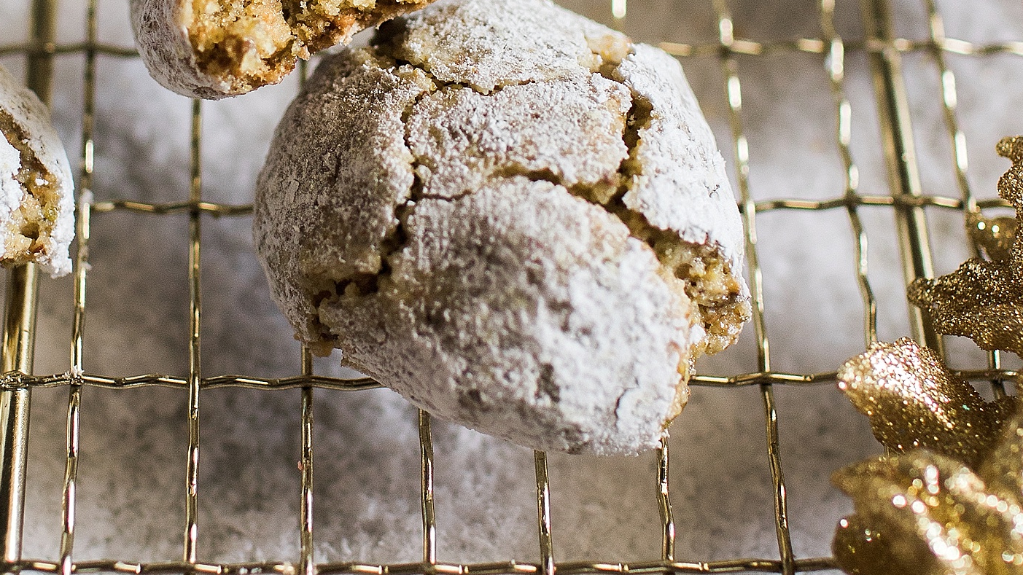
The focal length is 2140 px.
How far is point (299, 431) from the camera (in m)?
0.198
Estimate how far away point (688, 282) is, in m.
0.180
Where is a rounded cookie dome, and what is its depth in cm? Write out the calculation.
Location: (506, 224)
Endpoints: (292, 108), (730, 341)
Size in pixels = √((730 - 292)² + (341 - 108)²) = 496 px
Real size ≈ 4.1 cm
Distance from the camera = focal length × real size / size in pixels = 2140 × 4.1 / 496 = 17.7 cm
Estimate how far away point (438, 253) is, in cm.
17.4
